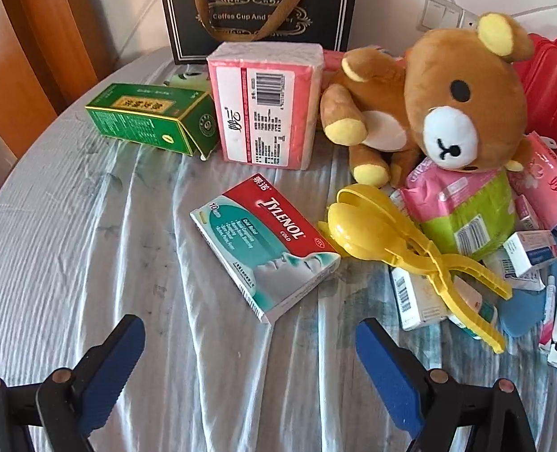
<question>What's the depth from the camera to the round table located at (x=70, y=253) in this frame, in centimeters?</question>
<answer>20.1 centimeters</answer>
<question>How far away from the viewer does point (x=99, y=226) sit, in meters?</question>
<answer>0.217 meters</answer>
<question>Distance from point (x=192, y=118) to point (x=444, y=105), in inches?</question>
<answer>8.4 inches</answer>
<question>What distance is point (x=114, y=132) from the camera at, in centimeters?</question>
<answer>27.2 centimeters</answer>
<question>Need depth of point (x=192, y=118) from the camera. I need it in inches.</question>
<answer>9.2 inches</answer>
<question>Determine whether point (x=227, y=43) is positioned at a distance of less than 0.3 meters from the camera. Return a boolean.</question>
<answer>True</answer>
